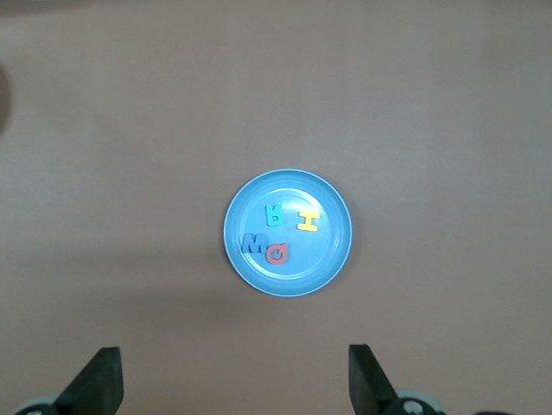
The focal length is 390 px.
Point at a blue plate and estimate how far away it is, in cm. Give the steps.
Location: (286, 222)
Edge pixels: (224, 233), (351, 233)
Apparent size = 351 - 224 = 127 px
Physical size ≈ 19.8 cm
Distance from the camera = focal length · physical size / apparent size = 390 · 19.8 / 127 = 60.8 cm
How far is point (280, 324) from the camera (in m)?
0.621
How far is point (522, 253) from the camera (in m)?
0.602
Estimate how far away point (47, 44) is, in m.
0.641
